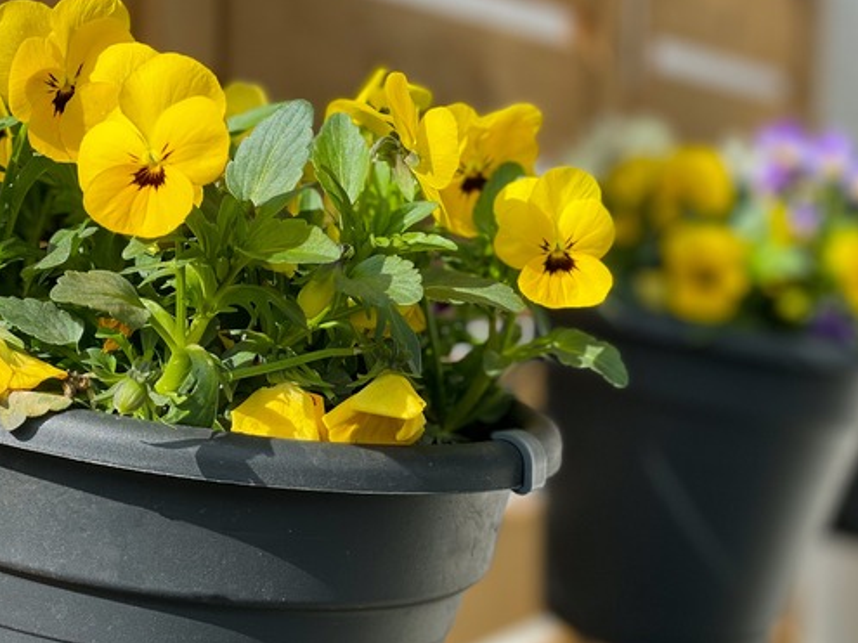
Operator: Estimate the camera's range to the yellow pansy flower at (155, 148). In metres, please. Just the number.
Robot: 0.514
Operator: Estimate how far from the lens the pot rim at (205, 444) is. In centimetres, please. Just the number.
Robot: 50.1
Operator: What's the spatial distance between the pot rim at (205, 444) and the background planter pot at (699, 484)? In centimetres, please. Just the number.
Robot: 56.8
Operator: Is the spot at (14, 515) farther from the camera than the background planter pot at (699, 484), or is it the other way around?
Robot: background planter pot at (699, 484)
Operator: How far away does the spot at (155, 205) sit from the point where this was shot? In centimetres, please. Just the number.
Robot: 50.9
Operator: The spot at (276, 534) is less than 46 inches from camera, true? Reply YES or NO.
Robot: YES.
